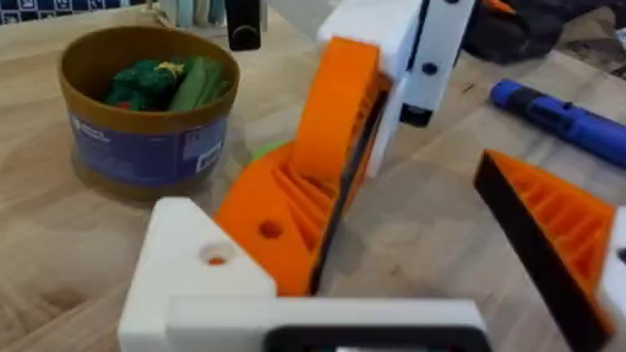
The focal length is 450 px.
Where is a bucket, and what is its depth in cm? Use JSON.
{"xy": [146, 152], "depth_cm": 31.2}
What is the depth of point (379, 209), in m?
0.409
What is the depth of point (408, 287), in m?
0.345
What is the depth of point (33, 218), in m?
0.332
